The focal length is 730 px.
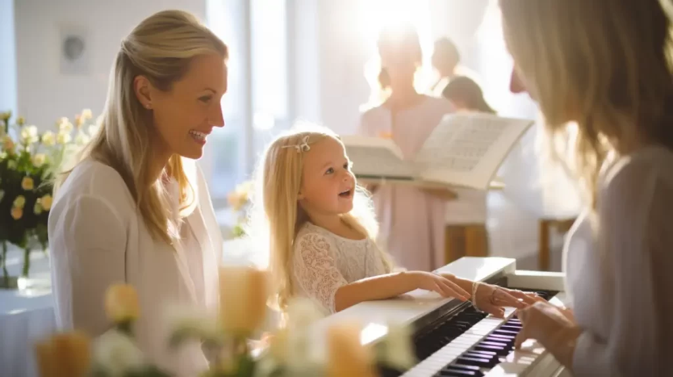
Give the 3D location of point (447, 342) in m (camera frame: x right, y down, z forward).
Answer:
(0.21, 0.30, 1.40)

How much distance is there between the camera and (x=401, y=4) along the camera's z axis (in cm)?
564

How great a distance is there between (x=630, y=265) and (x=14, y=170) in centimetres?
209

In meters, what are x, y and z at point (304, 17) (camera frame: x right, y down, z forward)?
(-0.23, -1.22, 5.23)

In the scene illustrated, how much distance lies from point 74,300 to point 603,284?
0.98 m

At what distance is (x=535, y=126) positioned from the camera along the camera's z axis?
5.89 metres

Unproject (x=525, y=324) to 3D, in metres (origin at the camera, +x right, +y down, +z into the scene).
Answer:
(0.33, 0.24, 1.27)

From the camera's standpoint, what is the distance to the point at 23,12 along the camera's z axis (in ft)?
11.0

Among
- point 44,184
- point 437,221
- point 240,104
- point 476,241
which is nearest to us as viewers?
point 44,184

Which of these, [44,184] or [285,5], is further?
[285,5]

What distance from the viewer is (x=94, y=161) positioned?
156 cm

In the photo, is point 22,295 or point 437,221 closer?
point 22,295

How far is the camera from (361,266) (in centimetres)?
207

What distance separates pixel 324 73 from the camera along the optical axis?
206 inches

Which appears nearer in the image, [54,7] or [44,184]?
[44,184]

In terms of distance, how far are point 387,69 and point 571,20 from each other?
7.19 feet

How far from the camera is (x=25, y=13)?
11.1 ft

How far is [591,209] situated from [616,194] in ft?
0.24

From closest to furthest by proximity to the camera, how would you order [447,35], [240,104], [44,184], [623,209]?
1. [623,209]
2. [44,184]
3. [240,104]
4. [447,35]

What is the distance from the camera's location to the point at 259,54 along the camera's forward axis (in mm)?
5082

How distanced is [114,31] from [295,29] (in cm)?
174

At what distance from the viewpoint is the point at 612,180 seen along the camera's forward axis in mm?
1017

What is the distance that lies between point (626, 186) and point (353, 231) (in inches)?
48.7
